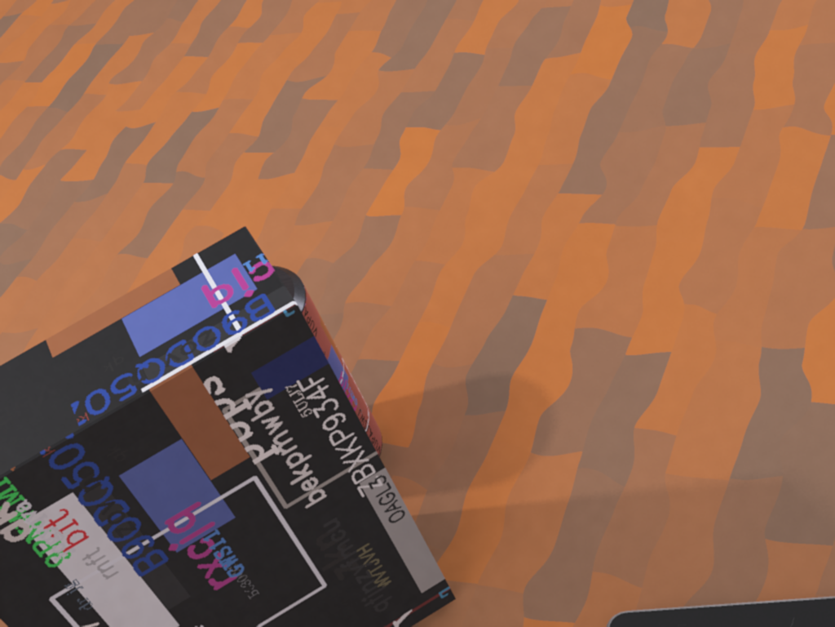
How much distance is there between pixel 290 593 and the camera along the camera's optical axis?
0.606m

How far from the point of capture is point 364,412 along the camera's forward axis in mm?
719

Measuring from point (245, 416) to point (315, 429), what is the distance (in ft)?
0.110

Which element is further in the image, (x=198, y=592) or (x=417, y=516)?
(x=417, y=516)

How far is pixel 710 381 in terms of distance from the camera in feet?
2.300

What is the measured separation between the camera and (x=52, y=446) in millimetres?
509

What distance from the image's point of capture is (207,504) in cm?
55.7

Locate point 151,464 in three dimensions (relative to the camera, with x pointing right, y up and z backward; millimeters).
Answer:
(-104, -59, -533)

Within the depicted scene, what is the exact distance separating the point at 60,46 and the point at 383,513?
0.739 metres

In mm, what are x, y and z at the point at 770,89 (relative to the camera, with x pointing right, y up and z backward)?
(219, 139, -849)

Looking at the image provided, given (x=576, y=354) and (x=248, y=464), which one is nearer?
(x=248, y=464)

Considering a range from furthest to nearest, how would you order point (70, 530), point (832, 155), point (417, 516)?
point (832, 155), point (417, 516), point (70, 530)

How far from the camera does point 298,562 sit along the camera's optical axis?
59.7 centimetres

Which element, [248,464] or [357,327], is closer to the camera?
[248,464]

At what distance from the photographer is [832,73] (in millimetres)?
840

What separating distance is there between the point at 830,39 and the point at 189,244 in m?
0.441

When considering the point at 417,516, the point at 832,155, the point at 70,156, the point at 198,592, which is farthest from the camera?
the point at 70,156

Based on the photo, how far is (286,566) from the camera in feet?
1.953

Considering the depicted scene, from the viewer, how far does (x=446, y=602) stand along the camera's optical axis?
0.655 metres

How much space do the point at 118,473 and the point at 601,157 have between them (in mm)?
430

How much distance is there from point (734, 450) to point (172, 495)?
280 millimetres

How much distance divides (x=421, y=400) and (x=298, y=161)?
0.267 metres

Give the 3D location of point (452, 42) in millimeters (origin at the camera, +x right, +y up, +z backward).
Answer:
(26, 199, -1002)
